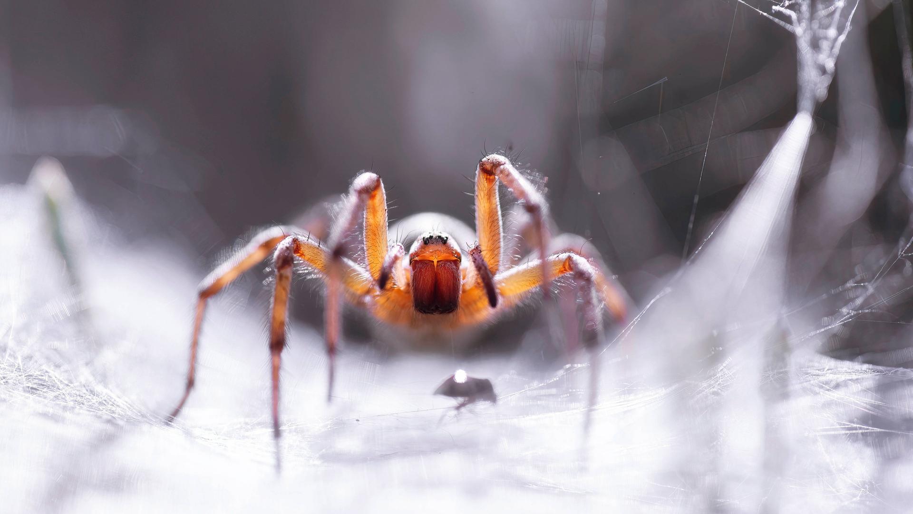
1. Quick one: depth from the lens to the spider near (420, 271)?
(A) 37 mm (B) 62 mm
(A) 37 mm
